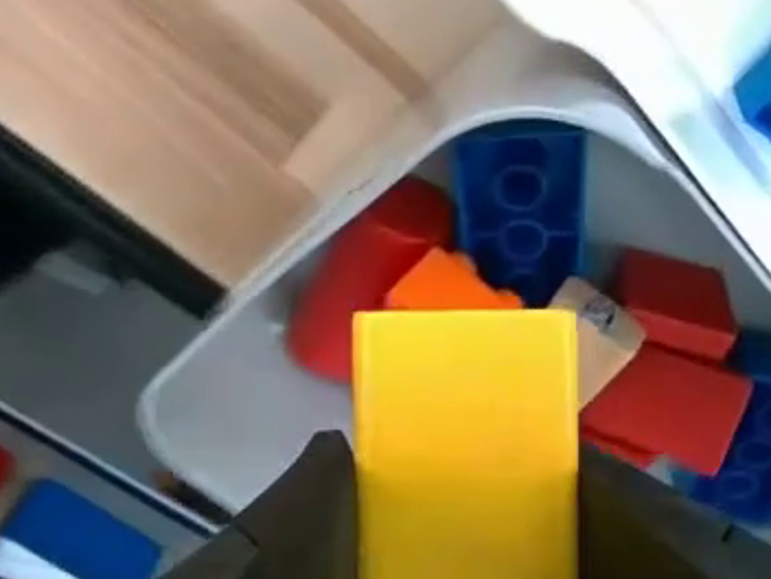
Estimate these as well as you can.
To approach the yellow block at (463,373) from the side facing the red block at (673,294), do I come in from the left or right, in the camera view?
right

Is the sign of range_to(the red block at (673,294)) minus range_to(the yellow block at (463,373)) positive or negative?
positive

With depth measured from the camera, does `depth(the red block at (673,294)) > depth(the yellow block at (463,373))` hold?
yes

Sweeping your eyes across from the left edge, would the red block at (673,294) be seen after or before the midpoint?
after

